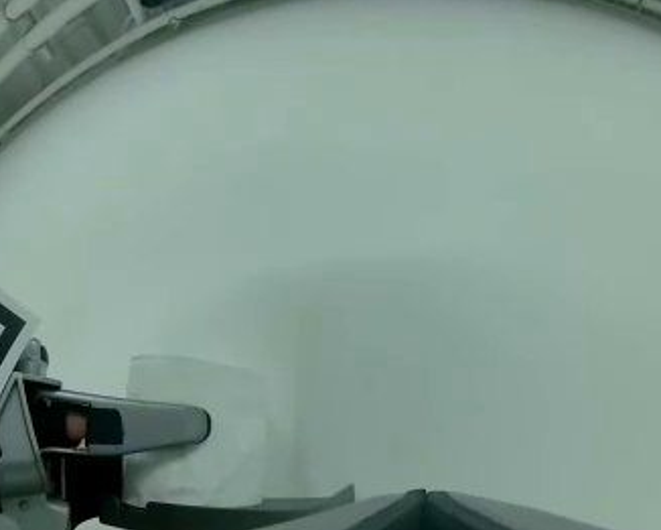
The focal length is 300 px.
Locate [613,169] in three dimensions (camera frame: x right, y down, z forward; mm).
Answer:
(366, -155, 306)

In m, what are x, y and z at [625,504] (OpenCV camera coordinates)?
(0.230, 0.189, 0.121)

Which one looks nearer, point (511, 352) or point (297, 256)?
point (511, 352)

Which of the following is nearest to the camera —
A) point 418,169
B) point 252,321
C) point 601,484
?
point 601,484

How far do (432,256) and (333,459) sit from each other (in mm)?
205

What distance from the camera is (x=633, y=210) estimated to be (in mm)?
265

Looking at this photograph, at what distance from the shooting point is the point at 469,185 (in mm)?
329

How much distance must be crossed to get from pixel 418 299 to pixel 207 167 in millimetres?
365

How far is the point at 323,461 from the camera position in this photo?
216mm

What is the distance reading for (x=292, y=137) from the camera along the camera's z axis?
17.71 inches

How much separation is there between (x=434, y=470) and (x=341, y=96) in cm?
52.9

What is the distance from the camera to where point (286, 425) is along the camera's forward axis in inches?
9.40

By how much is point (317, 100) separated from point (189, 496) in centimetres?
53.3

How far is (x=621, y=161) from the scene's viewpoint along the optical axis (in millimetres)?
312

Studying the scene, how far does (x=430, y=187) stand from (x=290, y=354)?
23.3 cm

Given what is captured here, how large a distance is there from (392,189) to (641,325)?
12.01 inches

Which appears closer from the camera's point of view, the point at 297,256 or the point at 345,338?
the point at 345,338

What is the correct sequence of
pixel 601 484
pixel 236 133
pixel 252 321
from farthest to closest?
pixel 236 133 > pixel 252 321 > pixel 601 484

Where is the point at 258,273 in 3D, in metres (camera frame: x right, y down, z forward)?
(-0.074, 0.007, 0.329)

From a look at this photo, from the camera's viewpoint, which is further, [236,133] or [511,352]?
[236,133]

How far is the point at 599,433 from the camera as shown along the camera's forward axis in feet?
0.53

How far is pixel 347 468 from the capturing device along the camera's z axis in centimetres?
20.8

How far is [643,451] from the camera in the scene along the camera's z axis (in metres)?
0.14
